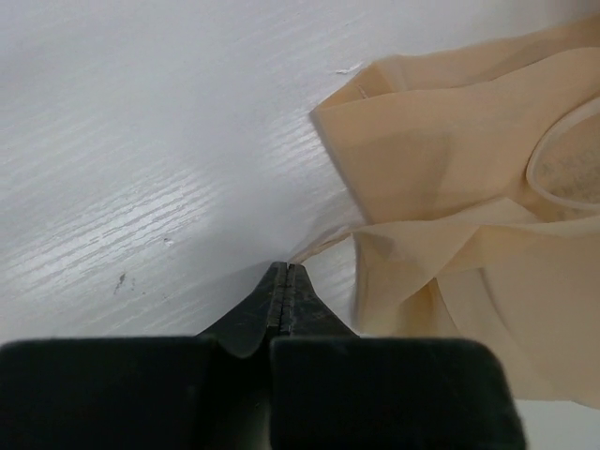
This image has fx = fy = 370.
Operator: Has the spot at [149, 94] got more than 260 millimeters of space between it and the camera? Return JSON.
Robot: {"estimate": false}
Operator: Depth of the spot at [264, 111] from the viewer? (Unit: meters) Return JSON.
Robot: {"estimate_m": 0.136}
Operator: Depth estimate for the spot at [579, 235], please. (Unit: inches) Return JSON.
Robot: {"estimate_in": 6.0}
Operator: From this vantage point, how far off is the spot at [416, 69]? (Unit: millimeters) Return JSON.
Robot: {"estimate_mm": 143}
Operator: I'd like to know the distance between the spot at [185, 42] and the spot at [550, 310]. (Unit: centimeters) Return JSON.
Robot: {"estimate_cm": 18.1}
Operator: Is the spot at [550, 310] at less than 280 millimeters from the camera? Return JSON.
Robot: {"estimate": true}
